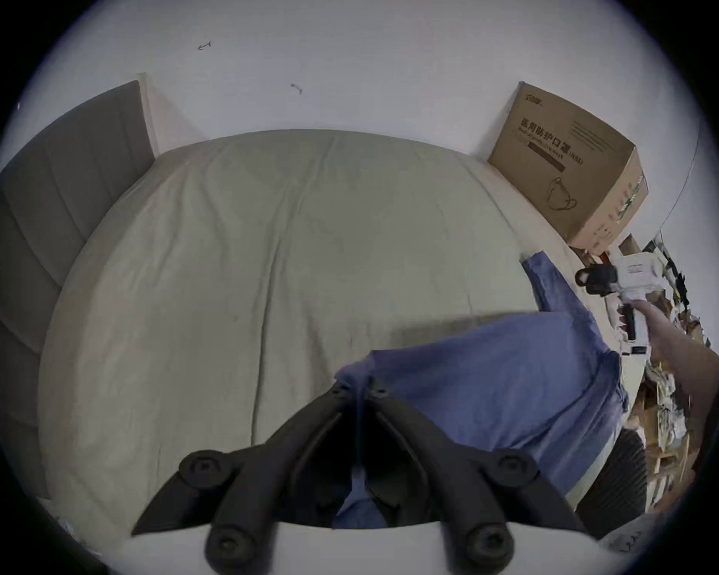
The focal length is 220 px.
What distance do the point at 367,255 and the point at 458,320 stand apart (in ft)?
0.507

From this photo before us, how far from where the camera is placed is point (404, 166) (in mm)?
537

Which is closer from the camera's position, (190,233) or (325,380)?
(325,380)

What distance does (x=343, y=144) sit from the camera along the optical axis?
1.907 feet

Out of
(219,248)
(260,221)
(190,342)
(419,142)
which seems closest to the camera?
(190,342)

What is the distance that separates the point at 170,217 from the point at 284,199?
233mm

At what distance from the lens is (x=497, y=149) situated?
0.790 meters

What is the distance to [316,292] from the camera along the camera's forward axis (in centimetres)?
25.8

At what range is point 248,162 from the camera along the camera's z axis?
0.444 metres

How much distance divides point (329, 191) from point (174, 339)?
35.7 cm

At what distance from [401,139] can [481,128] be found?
16.40 inches

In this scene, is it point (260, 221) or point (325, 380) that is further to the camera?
point (260, 221)

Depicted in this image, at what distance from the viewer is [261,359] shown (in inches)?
7.90

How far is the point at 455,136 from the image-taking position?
0.760 meters

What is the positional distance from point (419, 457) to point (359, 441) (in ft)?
0.137

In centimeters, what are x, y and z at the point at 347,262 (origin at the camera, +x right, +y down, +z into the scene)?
(-1.7, -3.4, 29.3)

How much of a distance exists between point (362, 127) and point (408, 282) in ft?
2.406

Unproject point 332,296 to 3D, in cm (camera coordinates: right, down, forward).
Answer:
(-3.2, 1.0, 25.9)

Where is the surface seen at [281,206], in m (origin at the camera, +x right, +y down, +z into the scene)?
(-0.136, -0.142, 0.347)

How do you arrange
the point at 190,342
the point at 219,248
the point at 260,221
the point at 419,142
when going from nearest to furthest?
the point at 190,342 → the point at 219,248 → the point at 260,221 → the point at 419,142

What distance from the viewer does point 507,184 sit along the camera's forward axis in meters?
0.712

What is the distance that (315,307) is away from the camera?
0.247 meters

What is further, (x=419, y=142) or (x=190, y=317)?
(x=419, y=142)
